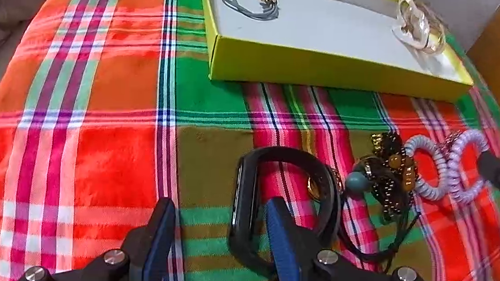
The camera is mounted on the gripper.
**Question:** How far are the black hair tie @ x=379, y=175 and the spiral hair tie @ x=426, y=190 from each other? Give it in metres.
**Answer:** 0.051 m

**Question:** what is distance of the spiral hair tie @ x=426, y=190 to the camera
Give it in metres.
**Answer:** 0.147 m

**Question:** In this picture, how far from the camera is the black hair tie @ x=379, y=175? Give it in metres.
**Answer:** 0.141 m

